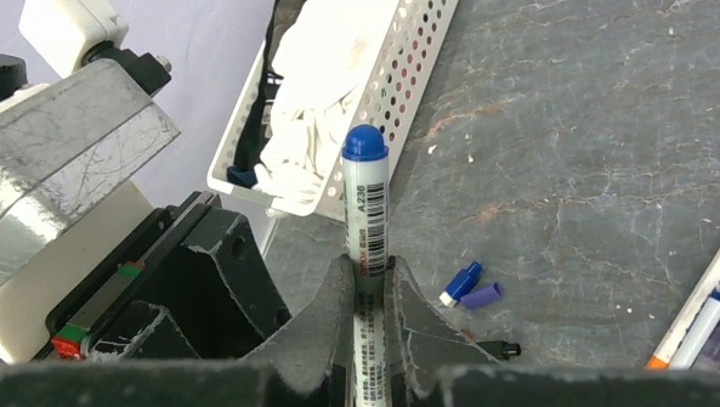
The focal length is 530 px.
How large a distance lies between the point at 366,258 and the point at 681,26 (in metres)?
0.362

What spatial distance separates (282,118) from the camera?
0.522 m

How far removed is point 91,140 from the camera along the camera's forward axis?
11.0cm

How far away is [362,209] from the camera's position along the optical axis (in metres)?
0.130

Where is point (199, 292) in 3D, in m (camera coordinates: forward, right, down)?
(0.167, -0.050, 0.028)

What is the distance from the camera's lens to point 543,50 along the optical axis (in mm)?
448

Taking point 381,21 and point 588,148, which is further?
point 381,21

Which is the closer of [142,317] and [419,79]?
[142,317]

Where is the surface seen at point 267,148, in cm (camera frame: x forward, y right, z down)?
(51.8, -9.0, -5.3)

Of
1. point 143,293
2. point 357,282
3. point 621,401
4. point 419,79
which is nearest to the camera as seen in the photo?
point 621,401

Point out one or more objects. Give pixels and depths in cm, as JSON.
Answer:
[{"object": "white pen", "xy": [367, 209], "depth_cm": 13.0}]

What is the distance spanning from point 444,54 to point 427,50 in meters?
0.022

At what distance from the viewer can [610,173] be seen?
1.216ft

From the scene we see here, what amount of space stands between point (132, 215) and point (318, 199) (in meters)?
0.288

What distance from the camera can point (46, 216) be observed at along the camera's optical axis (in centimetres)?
10.4

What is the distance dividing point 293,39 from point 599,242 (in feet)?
1.190

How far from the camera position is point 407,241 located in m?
0.476

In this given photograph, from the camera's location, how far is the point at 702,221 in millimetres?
319
